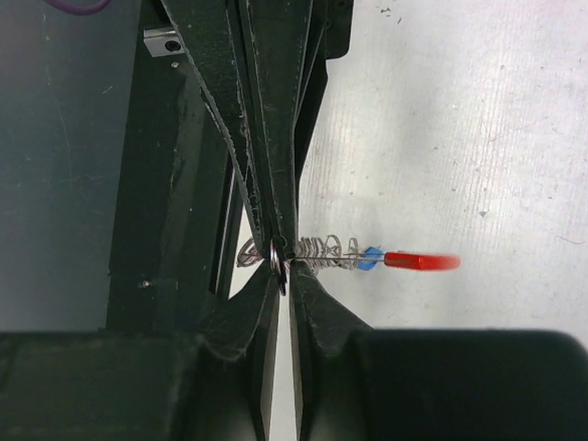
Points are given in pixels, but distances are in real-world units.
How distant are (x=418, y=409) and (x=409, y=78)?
365 millimetres

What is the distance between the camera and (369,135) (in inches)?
14.39

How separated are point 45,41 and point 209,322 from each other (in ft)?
1.79

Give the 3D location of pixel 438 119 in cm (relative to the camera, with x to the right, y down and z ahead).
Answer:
(12.7, -8.9, 34.6)

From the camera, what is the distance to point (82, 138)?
0.47 meters

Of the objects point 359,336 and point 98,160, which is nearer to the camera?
point 359,336

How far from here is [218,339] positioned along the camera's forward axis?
0.07m

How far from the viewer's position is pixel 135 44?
43.9 centimetres

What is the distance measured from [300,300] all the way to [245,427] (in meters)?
0.04

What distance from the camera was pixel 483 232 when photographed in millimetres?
339

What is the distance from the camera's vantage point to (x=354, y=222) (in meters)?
0.37

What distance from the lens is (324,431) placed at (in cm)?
5.7

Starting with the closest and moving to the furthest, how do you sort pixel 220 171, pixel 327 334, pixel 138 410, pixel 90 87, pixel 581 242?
pixel 138 410 → pixel 327 334 → pixel 581 242 → pixel 220 171 → pixel 90 87

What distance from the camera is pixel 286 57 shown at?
10.2 cm

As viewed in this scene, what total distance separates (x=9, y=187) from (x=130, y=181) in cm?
19.4

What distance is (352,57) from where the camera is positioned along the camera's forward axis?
1.206 ft

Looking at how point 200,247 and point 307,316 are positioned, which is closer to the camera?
point 307,316

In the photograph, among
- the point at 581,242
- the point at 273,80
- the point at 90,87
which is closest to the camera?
the point at 273,80

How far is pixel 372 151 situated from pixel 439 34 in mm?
115

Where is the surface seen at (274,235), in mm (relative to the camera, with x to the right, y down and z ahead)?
(-6, 5, 123)

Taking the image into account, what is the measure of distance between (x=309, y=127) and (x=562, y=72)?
0.927 ft

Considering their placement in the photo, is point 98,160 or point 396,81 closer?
point 396,81

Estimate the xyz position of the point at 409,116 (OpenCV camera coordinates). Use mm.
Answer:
(104, -94, 354)
